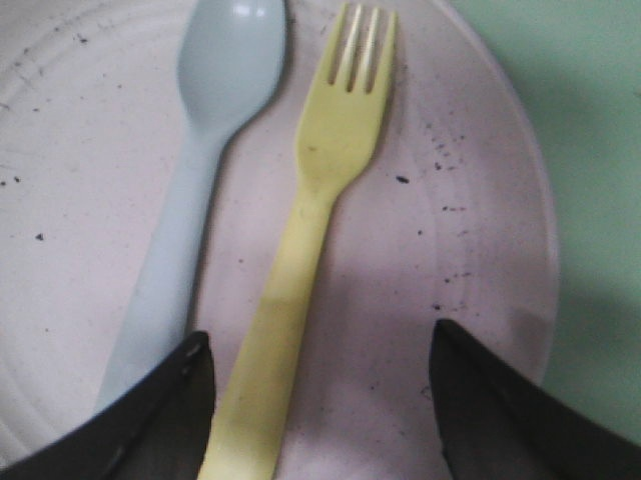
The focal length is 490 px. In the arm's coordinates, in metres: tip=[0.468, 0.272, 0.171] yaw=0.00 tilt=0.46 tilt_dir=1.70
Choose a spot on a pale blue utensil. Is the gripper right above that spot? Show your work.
Pale blue utensil: pixel (232, 54)
Spot straight below the gripper: (337, 342)
Gap right in the picture ≈ -0.031 m
Gap up in the picture ≈ 0.092 m
Picture right, in the arm's axes = (cos(yaw), sin(yaw)) = (cos(0.00), sin(0.00)) = (1.000, 0.000)
Picture up, in the arm's axes = (-sin(yaw), cos(yaw)) = (0.000, 1.000)
Move = gap right · picture right + gap up · picture up = -0.031 · (1.000, 0.000) + 0.092 · (0.000, 1.000) = (-0.031, 0.092) m
New position = tip + move = (0.468, 0.272) + (-0.031, 0.092) = (0.437, 0.364) m
Length of the move = √((-0.031)² + 0.092²) = 0.097 m
Lined up (within 0.02 m)? 0.097 ≥ 0.02, so no
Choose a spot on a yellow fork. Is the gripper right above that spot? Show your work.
Yellow fork: pixel (339, 127)
Spot straight below the gripper: (337, 342)
Gap right in the picture ≈ 0.002 m
Gap up in the picture ≈ 0.066 m
Picture right, in the arm's axes = (cos(yaw), sin(yaw)) = (cos(0.00), sin(0.00)) = (1.000, 0.000)
Picture up, in the arm's axes = (-sin(yaw), cos(yaw)) = (0.000, 1.000)
Move = gap right · picture right + gap up · picture up = 0.002 · (1.000, 0.000) + 0.066 · (0.000, 1.000) = (0.002, 0.066) m
New position = tip + move = (0.468, 0.272) + (0.002, 0.066) = (0.470, 0.338) m
Length of the move = √(0.002² + 0.066²) = 0.066 m
Lined up (within 0.02 m)? 0.066 ≥ 0.02, so no
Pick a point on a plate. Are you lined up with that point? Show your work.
Plate: pixel (442, 232)
Spot straight below the gripper: (337, 342)
Gap right in the picture ≈ 0.034 m
Gap up in the picture ≈ 0.034 m
Picture right, in the arm's axes = (cos(yaw), sin(yaw)) = (cos(0.00), sin(0.00)) = (1.000, 0.000)
Picture up, in the arm's axes = (-sin(yaw), cos(yaw)) = (0.000, 1.000)
Move = gap right · picture right + gap up · picture up = 0.034 · (1.000, 0.000) + 0.034 · (0.000, 1.000) = (0.034, 0.034) m
New position = tip + move = (0.468, 0.272) + (0.034, 0.034) = (0.502, 0.306) m
Length of the move = √(0.034² + 0.034²) = 0.048 m
Lined up (within 0.02 m)? 0.048 ≥ 0.02, so no
